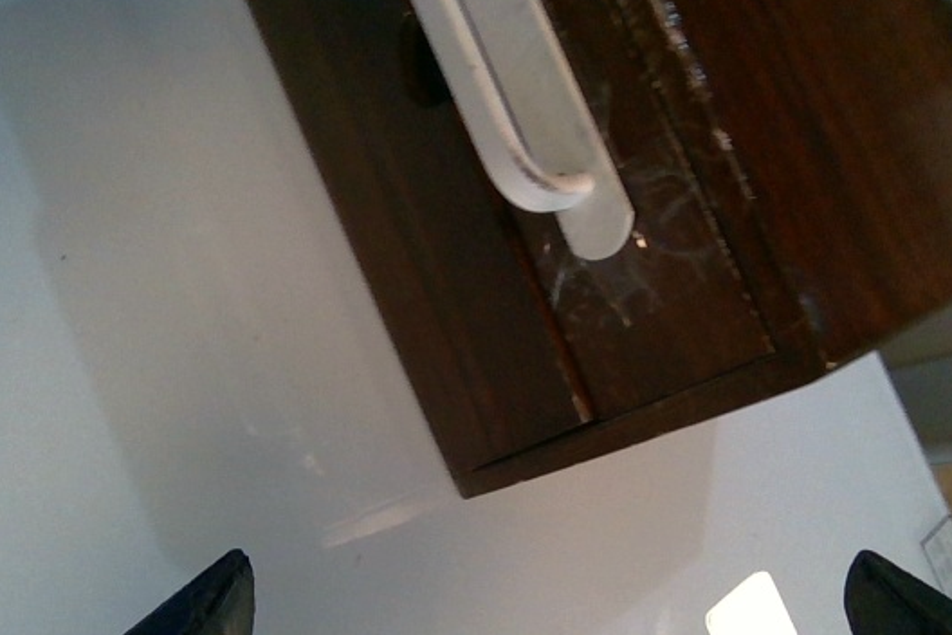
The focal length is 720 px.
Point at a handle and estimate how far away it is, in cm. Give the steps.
Location: (536, 139)
Endpoints: (469, 130), (576, 82)
Span in pixels = √((576 − 469)² + (130 − 82)²) = 117 px
Actual span ≈ 3.9 cm
Distance from the camera = focal length × actual span / span in pixels = 720 × 3.9 / 117 = 24.0 cm
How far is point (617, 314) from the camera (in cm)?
25.4
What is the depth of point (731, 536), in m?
0.502
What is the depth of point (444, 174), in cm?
29.6
